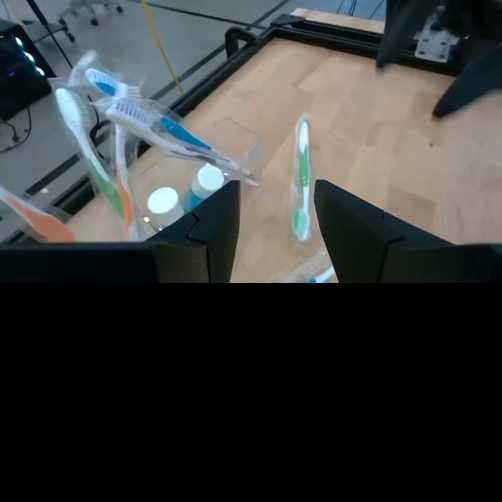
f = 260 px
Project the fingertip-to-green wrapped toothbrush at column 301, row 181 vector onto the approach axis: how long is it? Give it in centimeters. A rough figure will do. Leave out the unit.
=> 17
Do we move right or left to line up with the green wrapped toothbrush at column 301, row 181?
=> right
